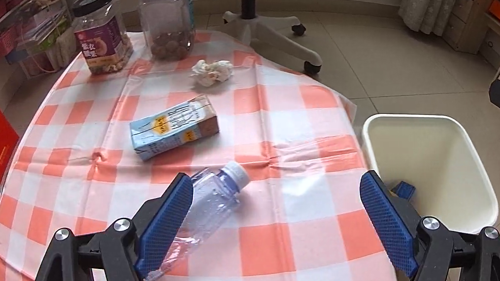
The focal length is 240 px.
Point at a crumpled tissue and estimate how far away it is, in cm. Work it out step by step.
Location: (212, 71)
Endpoints: (192, 73), (232, 74)
Size in pixels = sqrt((232 - 192)^2 + (74 - 73)^2) = 40 px
True size: about 6.7 cm
Distance from the camera = focal length * true size / size in pixels = 240 * 6.7 / 40 = 40.2 cm
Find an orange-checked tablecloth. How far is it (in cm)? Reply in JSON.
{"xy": [305, 243], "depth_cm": 22.3}
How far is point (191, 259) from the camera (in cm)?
20.1
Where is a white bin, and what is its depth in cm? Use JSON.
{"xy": [471, 151], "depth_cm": 31.1}
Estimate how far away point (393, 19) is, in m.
1.349
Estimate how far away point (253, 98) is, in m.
0.370
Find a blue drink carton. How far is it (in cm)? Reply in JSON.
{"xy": [173, 127], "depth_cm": 28.5}
